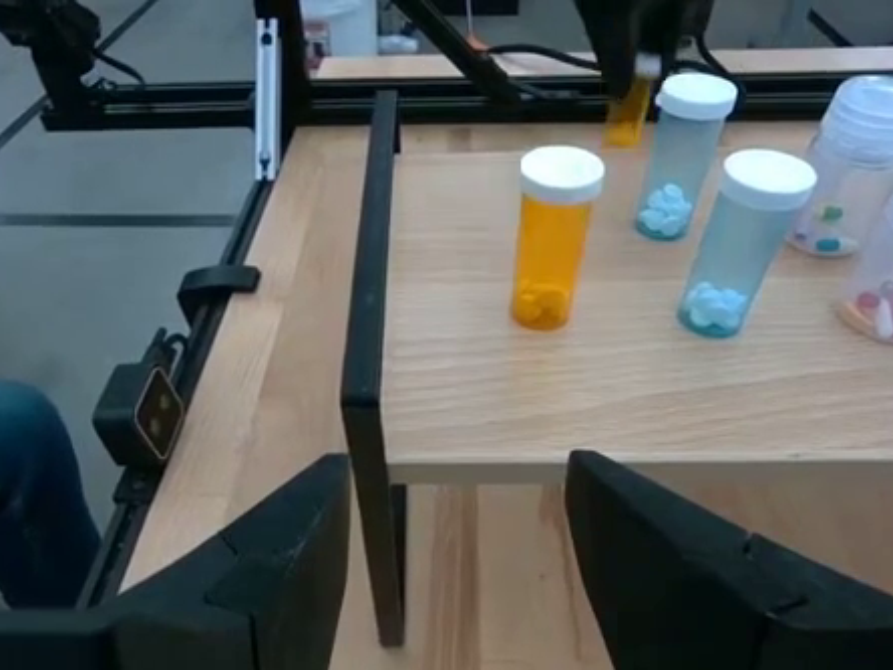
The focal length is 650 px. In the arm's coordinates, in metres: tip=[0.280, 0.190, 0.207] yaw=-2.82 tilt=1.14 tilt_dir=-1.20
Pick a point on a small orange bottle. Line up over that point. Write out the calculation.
Small orange bottle: pixel (564, 172)
Where the gripper would land: (464, 647)
Offset right in the picture ≈ 0.040 m
Offset up in the picture ≈ 0.123 m
Picture right, in the arm's axes = (cos(yaw), sin(yaw)) = (cos(-2.82), sin(-2.82)) = (-0.949, -0.316)
Picture up, in the arm's axes = (-sin(yaw), cos(yaw)) = (0.316, -0.949)
Move = offset right × picture right + offset up × picture up = 0.040 × (-0.949, -0.316) + 0.123 × (0.316, -0.949) = (0.001, -0.129) m
Goal = tip + move = (0.280, 0.190) + (0.001, -0.129) = (0.281, 0.061) m
Distance to move = √(0.001² + (-0.129)²) = 0.129 m
Lined up to begin with (within 0.02 m)? 0.129 ≥ 0.02, so no
